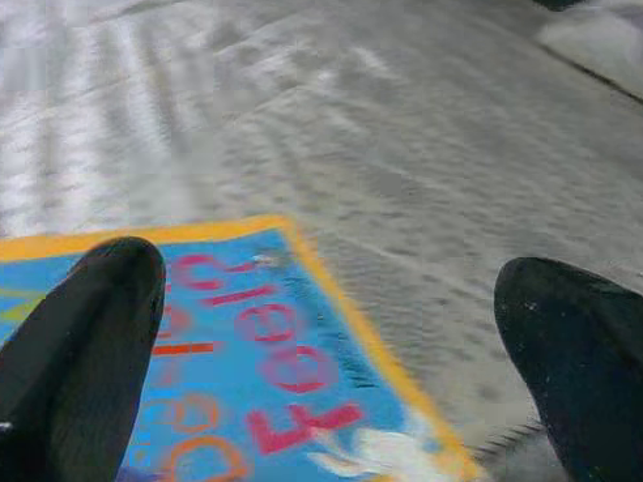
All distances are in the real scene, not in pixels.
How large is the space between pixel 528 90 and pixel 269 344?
21.98 inches

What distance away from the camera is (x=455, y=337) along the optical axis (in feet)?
0.891

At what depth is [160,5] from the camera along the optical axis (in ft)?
1.825

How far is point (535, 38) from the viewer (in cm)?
93.4

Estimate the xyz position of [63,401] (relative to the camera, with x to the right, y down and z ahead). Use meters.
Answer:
(-0.030, 0.018, 0.060)

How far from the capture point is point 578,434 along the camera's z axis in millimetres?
80

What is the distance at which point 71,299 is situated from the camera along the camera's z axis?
0.073m

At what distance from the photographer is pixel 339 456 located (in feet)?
0.621

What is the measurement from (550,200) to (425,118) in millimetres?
135

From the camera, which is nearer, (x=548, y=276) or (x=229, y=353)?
(x=548, y=276)

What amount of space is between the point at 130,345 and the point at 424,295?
22.5 cm

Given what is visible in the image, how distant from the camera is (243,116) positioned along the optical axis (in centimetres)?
40.4

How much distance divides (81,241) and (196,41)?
0.326 meters

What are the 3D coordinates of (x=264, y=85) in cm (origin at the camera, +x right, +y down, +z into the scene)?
(-5.0, -13.5, 46.0)

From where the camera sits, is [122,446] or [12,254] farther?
[12,254]

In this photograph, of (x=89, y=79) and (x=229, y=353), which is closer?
(x=229, y=353)

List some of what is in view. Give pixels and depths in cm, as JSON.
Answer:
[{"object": "book", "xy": [272, 408], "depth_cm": 19.7}]

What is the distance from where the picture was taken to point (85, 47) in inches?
16.88
